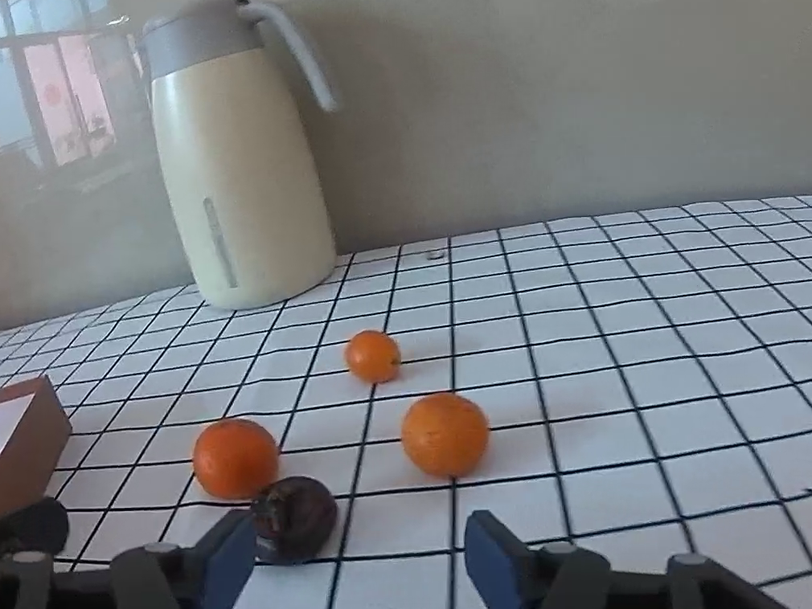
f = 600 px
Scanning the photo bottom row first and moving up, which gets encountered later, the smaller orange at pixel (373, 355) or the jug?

The jug.

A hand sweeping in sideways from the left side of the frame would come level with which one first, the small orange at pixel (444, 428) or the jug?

The jug.

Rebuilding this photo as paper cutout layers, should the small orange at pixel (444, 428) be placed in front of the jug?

Yes.

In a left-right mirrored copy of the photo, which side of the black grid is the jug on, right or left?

Right.

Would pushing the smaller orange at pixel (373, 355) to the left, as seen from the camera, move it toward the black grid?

No.

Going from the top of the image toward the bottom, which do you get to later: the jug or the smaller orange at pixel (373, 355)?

The smaller orange.

